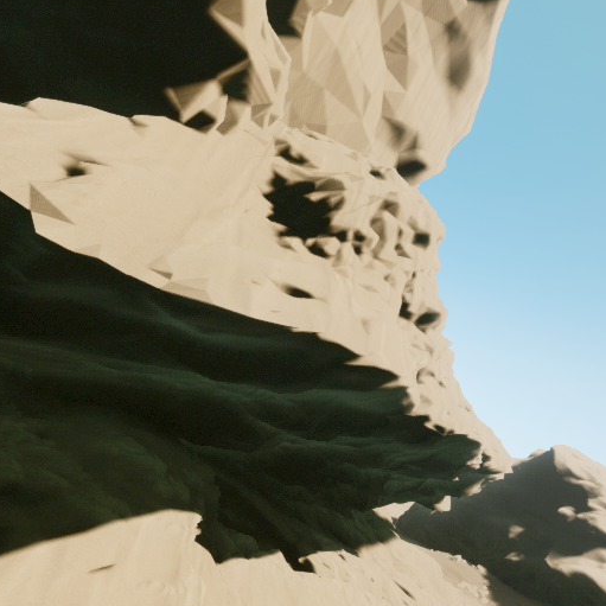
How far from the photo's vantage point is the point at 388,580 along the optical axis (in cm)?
1901

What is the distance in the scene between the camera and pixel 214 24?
8.10m

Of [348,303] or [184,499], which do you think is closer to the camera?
[348,303]

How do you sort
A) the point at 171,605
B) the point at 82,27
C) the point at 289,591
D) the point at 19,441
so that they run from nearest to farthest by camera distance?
the point at 171,605 < the point at 82,27 < the point at 19,441 < the point at 289,591

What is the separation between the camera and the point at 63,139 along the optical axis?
602 cm

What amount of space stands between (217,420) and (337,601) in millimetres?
6779

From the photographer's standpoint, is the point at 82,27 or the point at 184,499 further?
the point at 184,499

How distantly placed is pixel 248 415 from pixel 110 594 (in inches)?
299

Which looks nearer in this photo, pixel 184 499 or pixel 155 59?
pixel 155 59

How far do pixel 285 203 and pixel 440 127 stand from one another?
684 inches

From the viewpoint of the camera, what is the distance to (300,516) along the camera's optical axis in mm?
22734

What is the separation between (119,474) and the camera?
9.45 meters

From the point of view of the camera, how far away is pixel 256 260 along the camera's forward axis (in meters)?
7.14

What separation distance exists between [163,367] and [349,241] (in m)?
6.09

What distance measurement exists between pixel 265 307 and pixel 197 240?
7.68 feet

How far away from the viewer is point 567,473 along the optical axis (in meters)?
56.1

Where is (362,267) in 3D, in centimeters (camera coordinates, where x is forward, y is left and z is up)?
(1084, -169, 103)

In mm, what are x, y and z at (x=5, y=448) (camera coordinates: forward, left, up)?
(8805, 6928, -3382)

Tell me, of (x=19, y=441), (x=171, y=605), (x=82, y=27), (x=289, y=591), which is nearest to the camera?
(x=171, y=605)

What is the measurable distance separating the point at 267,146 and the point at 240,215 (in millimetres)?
4001

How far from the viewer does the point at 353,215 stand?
1072 centimetres

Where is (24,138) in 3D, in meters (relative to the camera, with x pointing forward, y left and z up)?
(5.48, 4.12, 2.44)

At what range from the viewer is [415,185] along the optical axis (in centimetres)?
2441
